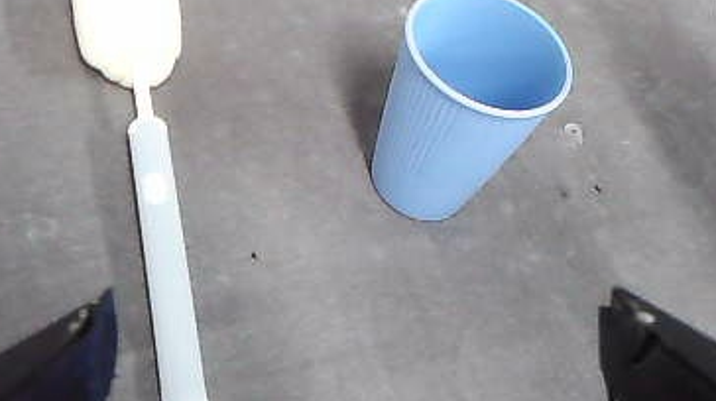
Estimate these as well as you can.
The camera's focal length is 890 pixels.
Prompt: For alignment with the grey handle at pixel (178, 348), how much vertical motion in the tool frame does the gripper need (inches)?
Response: 5.8 down

Prompt: The grey handle at pixel (178, 348), relative to the gripper: left side or right side?
Response: left

Prompt: How far is the cup at pixel (484, 67) from the end effector fingertips (inches)? Leave out the unit.
Response: 13.5

Prompt: would 6.9 in of forward travel leave the gripper short of the grey handle at pixel (178, 348)
Response: yes

